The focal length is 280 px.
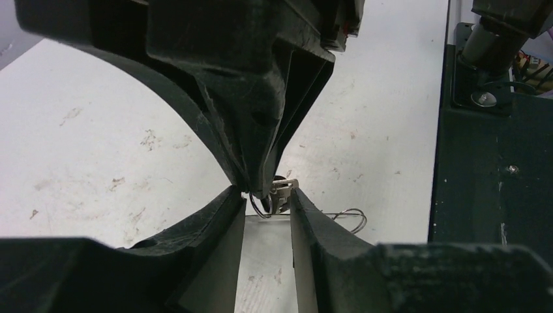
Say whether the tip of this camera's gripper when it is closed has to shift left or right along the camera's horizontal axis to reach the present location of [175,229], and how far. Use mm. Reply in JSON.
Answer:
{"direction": "left", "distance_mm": 26}

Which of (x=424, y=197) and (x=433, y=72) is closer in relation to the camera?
(x=424, y=197)

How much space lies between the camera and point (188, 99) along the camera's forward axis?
3.41 inches

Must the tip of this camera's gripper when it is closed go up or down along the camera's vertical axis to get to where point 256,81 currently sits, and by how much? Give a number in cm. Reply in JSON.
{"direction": "up", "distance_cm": 3.3}

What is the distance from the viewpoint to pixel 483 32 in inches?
14.11

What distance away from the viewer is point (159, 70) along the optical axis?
7.0cm

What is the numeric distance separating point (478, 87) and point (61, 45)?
696 mm

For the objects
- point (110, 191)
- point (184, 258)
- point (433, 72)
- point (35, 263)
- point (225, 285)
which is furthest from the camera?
point (433, 72)

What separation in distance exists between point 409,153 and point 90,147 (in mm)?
411

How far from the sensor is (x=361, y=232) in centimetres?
28.8

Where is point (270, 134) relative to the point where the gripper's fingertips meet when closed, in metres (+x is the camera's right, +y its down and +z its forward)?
(0.004, -0.025, -0.057)

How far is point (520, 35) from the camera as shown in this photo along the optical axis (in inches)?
13.23

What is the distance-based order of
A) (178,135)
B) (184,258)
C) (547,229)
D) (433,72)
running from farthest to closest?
(433,72) → (178,135) → (547,229) → (184,258)

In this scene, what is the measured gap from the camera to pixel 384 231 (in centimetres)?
28.7

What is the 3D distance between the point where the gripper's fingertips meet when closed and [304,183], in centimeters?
17.8

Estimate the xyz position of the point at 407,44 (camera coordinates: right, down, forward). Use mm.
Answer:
(216, -188, 454)

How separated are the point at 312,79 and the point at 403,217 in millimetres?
235

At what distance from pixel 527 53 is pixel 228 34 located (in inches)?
22.12

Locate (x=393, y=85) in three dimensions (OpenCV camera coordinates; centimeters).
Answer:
(17.0, -10.7, 40.2)

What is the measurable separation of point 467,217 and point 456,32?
1.058ft

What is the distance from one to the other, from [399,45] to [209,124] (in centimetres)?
45.0

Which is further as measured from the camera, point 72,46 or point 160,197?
point 160,197

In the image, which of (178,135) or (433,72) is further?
(433,72)

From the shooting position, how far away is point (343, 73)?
42.3 centimetres

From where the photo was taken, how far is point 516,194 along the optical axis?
296mm

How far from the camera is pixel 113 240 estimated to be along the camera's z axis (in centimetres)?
30.0

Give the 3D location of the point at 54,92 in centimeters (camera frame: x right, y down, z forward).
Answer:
(-35.2, -10.8, 44.5)
